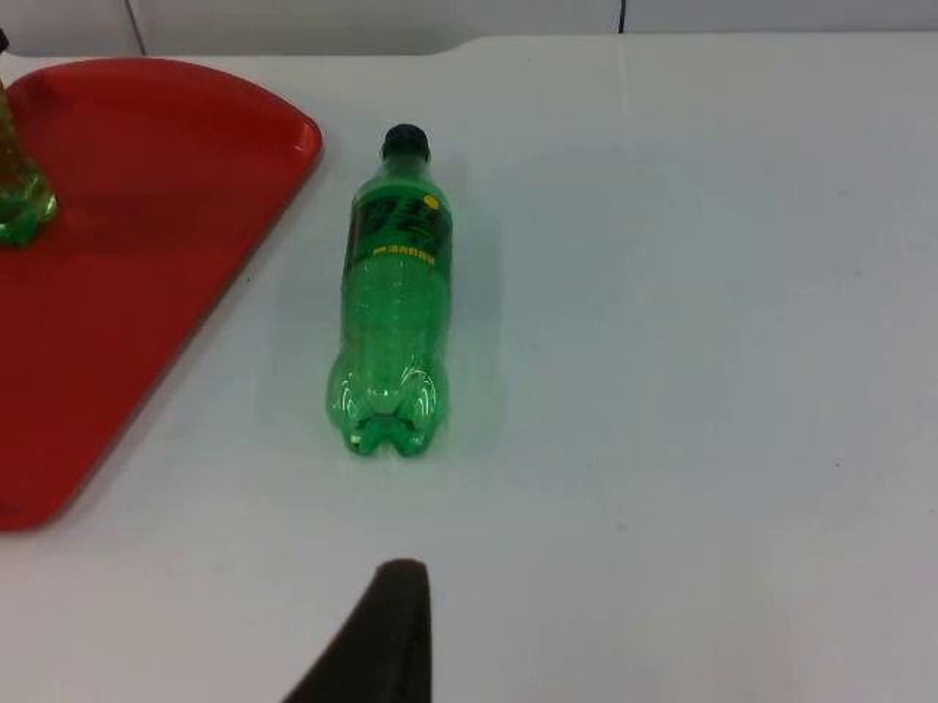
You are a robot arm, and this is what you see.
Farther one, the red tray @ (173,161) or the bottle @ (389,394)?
the red tray
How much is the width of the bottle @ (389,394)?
approximately 5.8 centimeters
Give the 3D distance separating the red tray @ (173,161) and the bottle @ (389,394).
approximately 30.1 centimeters
